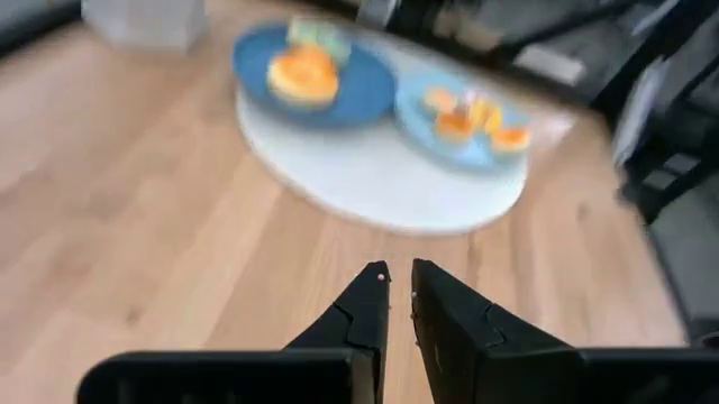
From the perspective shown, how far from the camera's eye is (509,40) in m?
0.582

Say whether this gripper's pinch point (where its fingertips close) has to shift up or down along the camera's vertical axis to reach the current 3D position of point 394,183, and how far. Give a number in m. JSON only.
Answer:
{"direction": "up", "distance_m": 0.043}

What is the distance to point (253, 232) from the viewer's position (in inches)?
12.20

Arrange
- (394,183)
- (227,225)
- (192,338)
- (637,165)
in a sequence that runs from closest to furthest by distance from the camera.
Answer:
(192,338) → (227,225) → (394,183) → (637,165)

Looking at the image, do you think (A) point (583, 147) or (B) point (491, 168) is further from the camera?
(A) point (583, 147)

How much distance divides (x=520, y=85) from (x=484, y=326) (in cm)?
65.4

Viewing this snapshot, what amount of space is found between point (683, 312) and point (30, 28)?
74.9 centimetres

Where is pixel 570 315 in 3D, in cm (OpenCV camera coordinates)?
(19.8, 10.5, 34.3)

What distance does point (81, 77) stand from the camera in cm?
36.5

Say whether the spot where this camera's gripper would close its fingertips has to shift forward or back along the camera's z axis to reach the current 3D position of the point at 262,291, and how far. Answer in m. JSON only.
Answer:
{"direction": "forward", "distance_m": 0.171}

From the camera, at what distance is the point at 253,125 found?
1.265ft

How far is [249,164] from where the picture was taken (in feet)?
1.170

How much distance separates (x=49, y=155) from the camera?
303mm

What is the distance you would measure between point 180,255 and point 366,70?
0.330m

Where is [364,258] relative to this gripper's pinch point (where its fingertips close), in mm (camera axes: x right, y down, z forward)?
(-8, 28, 215)

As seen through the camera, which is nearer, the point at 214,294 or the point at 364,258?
the point at 214,294

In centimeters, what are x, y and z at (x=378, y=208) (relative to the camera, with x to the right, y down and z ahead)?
(1.6, 0.3, 36.3)

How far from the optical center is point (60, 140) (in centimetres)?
31.5

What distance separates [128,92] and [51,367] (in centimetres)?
27.0

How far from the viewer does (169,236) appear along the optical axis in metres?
0.288

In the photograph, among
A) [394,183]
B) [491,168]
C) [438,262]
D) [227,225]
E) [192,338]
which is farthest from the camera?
[491,168]

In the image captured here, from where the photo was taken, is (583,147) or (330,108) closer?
(330,108)

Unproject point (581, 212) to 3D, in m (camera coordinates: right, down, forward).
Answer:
(0.273, 0.009, 0.450)

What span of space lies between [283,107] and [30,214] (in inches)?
9.42

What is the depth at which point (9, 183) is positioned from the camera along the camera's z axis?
0.915 feet

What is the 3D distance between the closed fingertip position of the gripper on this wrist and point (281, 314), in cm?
18.8

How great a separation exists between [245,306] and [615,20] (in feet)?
2.107
